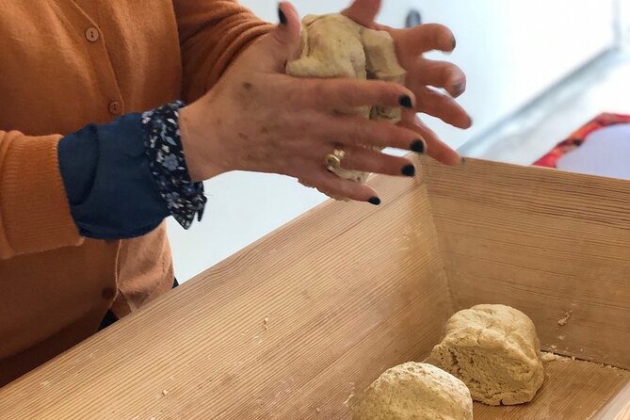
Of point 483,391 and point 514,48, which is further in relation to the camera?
point 514,48

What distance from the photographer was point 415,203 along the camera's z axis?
3.67 feet

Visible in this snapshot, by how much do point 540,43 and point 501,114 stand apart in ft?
1.15

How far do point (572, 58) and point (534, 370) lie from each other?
2446 mm

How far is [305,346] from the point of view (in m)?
0.96

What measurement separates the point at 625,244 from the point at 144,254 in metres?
0.59

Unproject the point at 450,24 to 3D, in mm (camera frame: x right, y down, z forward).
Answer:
(414, -568, 2447)

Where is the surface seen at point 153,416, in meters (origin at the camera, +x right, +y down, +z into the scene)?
(-0.17, 0.21, 0.83)

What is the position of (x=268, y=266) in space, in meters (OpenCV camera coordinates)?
(-0.06, 0.07, 0.97)

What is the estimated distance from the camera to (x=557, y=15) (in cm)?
302

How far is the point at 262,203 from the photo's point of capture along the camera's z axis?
189cm

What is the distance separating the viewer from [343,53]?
2.44 ft

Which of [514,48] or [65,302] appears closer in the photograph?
[65,302]

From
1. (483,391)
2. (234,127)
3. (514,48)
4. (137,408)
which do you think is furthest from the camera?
(514,48)

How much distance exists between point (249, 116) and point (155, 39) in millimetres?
281

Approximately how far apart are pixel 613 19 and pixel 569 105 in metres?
0.62

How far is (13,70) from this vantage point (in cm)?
77

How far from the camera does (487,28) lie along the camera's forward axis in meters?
2.62

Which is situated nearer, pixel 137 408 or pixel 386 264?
pixel 137 408

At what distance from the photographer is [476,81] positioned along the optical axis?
2.64 m

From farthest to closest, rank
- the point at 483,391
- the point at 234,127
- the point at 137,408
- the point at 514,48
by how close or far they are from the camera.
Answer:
1. the point at 514,48
2. the point at 483,391
3. the point at 137,408
4. the point at 234,127

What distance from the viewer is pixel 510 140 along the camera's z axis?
8.95ft

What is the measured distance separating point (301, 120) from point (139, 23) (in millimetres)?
304
